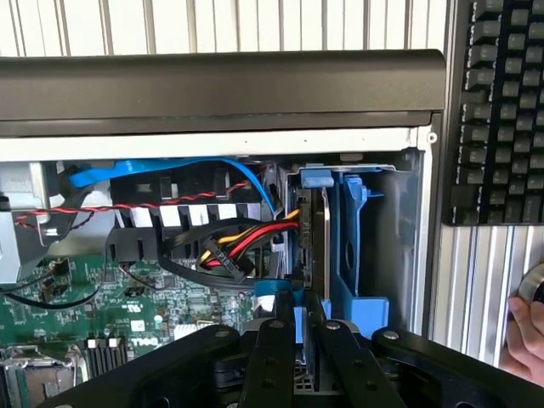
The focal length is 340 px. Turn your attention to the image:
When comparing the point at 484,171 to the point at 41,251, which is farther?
the point at 484,171

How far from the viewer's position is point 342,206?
233 millimetres

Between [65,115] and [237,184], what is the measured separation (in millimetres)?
107

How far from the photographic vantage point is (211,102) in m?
0.154

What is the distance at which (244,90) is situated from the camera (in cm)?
15.4

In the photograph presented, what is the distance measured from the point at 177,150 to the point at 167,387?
106mm

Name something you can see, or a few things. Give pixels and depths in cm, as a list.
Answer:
- disk (317, 246): 18.9 cm

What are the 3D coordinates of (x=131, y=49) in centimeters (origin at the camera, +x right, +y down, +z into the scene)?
(-13.2, -14.9, 31.2)

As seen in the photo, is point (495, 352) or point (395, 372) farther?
point (495, 352)

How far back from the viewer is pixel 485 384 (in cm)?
7.7

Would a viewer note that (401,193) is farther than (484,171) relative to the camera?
No

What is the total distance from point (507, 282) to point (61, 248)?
1.552 feet

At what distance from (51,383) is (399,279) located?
366mm

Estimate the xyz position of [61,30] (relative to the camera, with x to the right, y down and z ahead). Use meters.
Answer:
(-0.195, -0.165, 0.307)

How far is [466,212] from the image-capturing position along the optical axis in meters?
0.316

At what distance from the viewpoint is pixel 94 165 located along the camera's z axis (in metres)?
0.168

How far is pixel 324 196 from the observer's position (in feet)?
0.611

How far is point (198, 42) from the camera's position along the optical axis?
1.029ft
